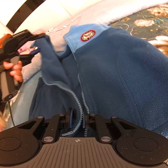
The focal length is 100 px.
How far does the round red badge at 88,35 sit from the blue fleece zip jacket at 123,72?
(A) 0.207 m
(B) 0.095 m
(A) 0.207 m
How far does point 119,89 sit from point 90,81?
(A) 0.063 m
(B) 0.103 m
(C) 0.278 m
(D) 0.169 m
(A) 0.063 m
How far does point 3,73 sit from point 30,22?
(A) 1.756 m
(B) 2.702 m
(A) 1.756 m
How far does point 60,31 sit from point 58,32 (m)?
0.017 m
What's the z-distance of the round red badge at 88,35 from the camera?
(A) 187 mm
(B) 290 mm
(B) 290 mm
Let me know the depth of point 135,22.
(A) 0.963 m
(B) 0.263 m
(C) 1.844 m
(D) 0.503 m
(B) 0.263 m
